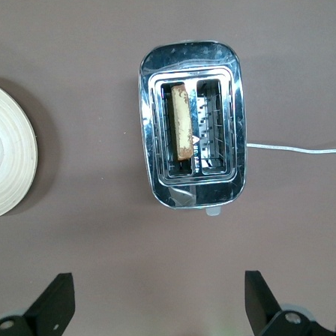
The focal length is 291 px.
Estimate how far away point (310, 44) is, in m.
0.57
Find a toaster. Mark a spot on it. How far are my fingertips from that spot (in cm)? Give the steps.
Where the fingertips would meet: at (159, 277), depth ≈ 16.4 cm
Toaster: at (192, 124), depth ≈ 42.8 cm
Forward = object depth - fingertip depth = 42.8 - 16.4 = 26.4 cm
Right of the fingertips ≈ 3.1 cm
Down from the fingertips ≈ -12.8 cm
Distance = √(forward² + right² + down²) = √(26.4² + 3.1² + (-12.8)²) = 29.5 cm
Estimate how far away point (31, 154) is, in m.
0.58
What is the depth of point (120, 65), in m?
0.59
